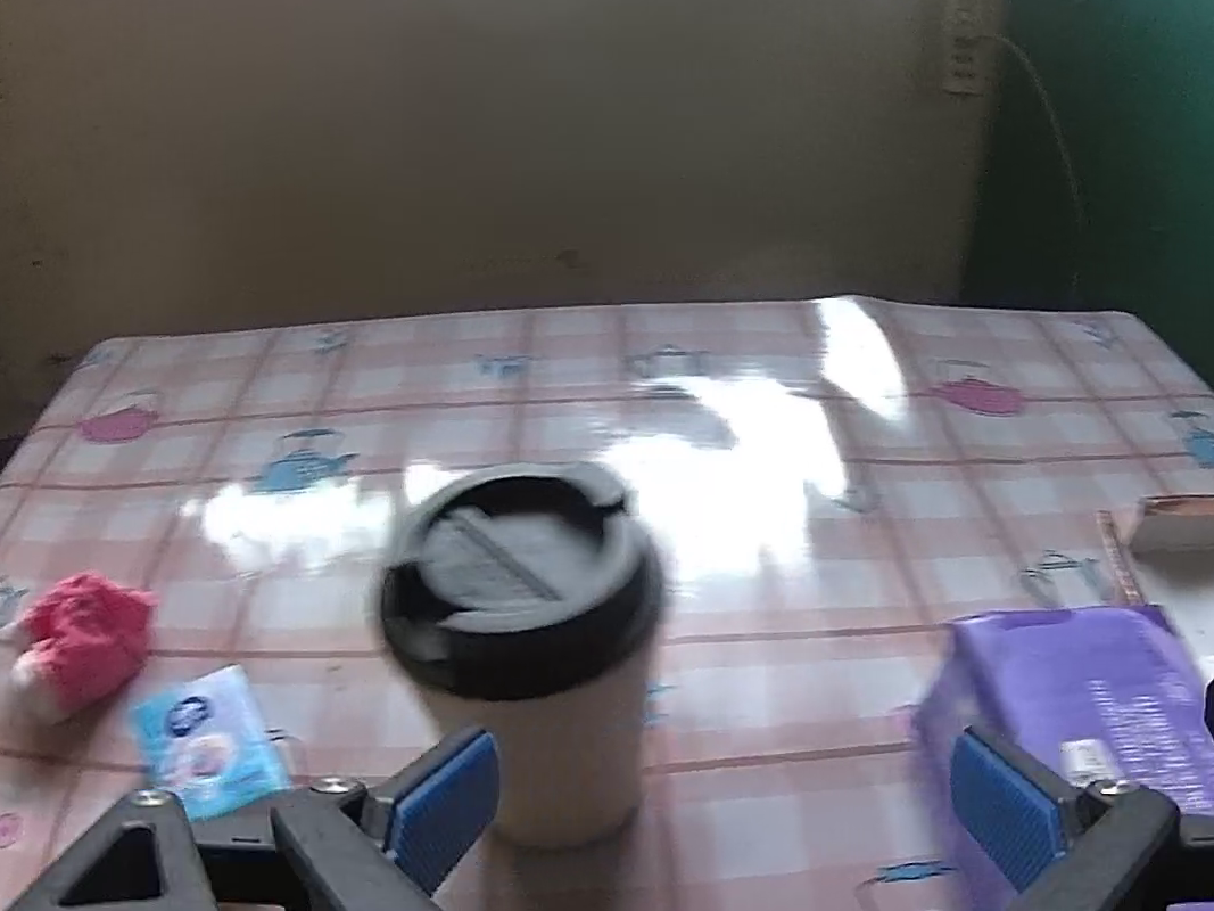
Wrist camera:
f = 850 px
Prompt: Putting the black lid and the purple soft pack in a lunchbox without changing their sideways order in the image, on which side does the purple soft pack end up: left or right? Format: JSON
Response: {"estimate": "right"}

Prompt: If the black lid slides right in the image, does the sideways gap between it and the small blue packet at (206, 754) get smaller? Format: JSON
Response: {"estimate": "no"}

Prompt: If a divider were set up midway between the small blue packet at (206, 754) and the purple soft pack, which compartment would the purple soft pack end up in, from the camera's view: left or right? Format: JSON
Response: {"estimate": "right"}

